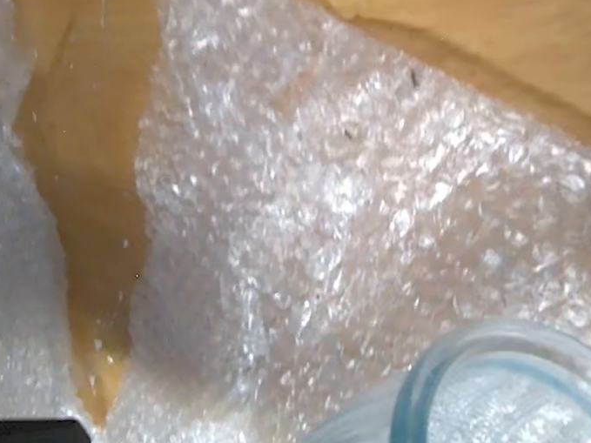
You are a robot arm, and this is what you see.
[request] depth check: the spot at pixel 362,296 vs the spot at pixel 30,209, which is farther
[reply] spot at pixel 30,209
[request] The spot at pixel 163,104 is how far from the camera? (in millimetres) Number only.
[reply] 289
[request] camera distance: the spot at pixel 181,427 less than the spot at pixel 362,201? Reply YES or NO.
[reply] NO
